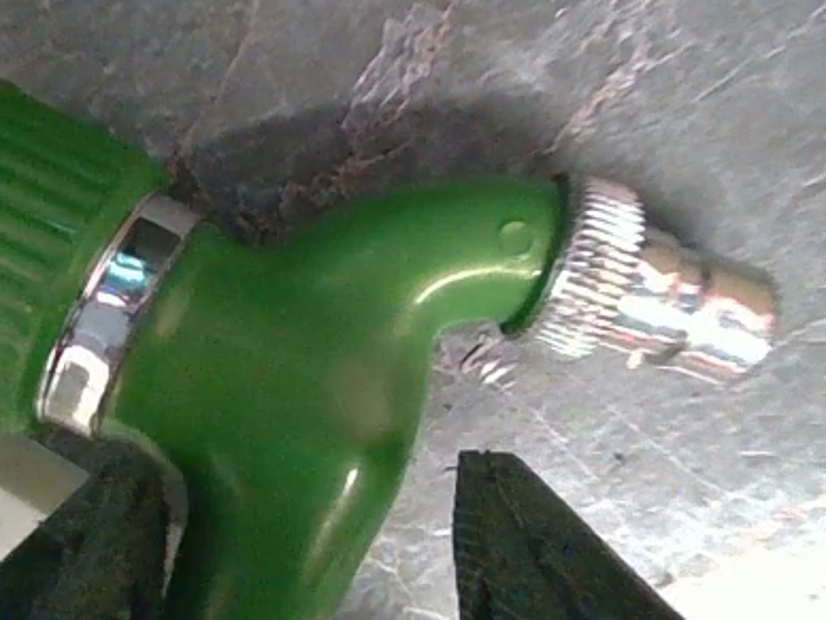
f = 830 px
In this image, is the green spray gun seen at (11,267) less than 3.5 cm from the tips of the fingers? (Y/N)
N.
